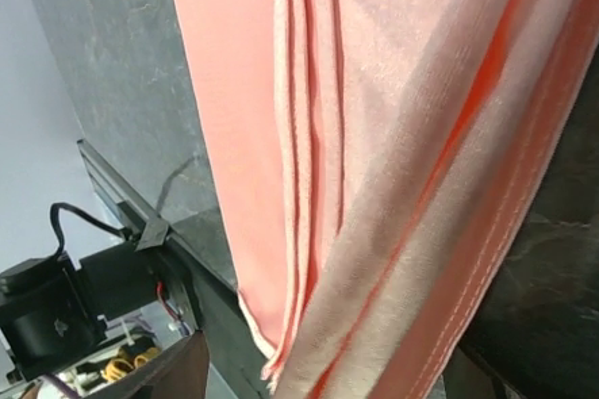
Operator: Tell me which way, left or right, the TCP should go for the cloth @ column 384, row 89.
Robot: right
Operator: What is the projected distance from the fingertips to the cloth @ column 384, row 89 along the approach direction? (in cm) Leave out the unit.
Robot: 3.7
